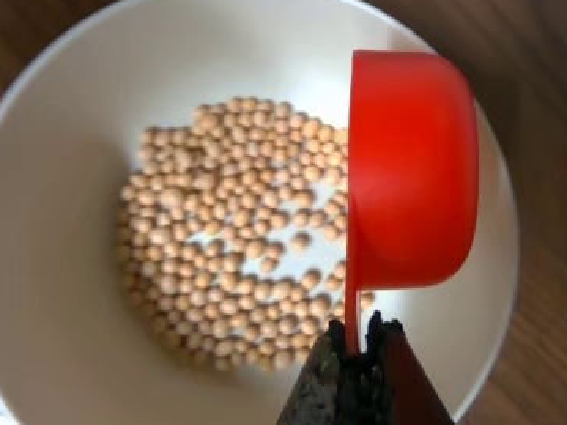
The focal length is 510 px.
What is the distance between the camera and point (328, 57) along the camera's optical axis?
186 mm

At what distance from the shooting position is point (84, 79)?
0.564 ft

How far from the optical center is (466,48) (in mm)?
264

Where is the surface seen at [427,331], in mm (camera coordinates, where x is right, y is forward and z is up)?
(55, 190, -45)

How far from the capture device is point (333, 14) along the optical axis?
16.6cm

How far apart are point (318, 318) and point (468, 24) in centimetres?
17.7

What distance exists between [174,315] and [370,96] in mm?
144

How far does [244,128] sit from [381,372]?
0.156 metres

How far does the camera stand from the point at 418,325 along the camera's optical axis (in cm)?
19.7

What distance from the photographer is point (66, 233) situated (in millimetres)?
194

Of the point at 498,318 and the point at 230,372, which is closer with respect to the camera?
the point at 498,318

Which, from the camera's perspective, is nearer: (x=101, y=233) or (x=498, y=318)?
(x=498, y=318)

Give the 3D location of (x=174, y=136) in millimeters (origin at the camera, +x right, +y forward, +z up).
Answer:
(-44, 213, 31)

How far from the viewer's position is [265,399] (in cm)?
20.7

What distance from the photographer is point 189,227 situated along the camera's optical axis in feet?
0.695

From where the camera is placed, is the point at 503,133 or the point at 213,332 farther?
the point at 503,133

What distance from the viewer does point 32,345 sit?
17.0cm

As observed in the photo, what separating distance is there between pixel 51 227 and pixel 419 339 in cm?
13.8

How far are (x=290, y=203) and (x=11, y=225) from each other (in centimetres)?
9.9

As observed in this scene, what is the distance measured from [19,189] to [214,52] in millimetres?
79

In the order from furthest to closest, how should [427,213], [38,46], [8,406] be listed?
[38,46] > [8,406] > [427,213]

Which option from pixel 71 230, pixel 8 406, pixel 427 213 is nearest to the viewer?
pixel 427 213

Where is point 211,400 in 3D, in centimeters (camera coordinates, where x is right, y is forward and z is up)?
(-2.7, 20.4, -7.2)
